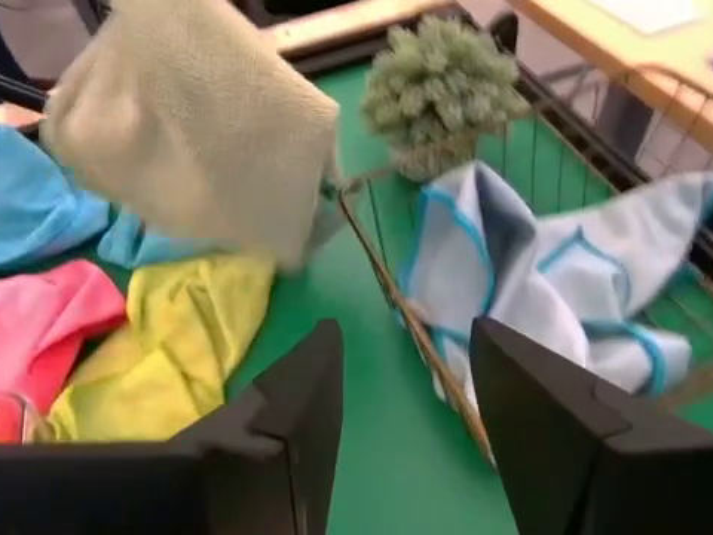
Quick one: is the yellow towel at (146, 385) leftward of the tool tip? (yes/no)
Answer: Yes
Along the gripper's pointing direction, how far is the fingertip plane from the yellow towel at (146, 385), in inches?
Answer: Roughly 8.7 inches
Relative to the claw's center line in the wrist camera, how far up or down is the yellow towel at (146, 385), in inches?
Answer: Down: 6.3 inches
